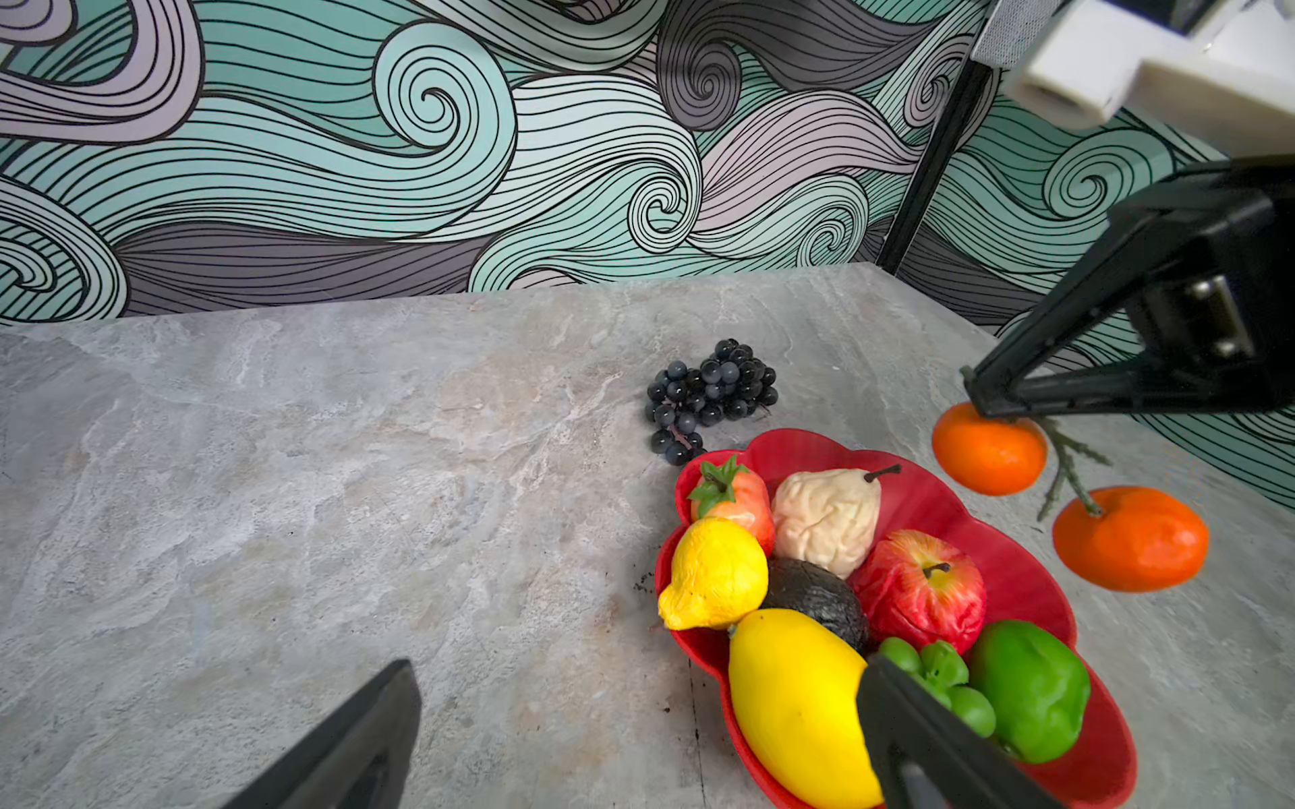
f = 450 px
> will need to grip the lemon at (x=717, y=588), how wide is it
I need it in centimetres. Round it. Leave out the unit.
5
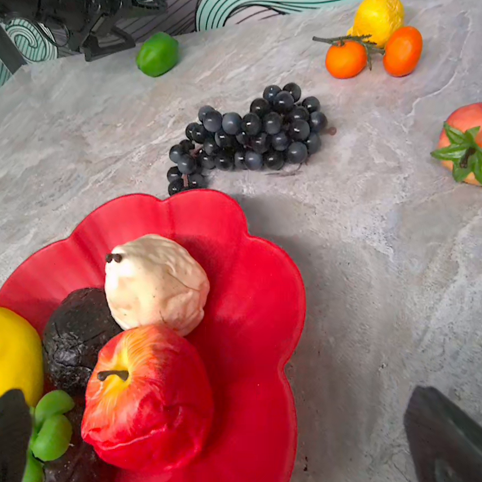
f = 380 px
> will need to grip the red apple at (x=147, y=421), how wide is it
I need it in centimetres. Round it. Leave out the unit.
7
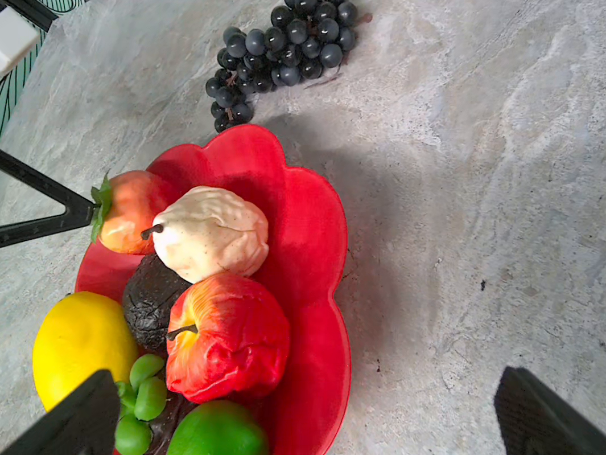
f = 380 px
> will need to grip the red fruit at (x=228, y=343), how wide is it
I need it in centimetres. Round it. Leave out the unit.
7
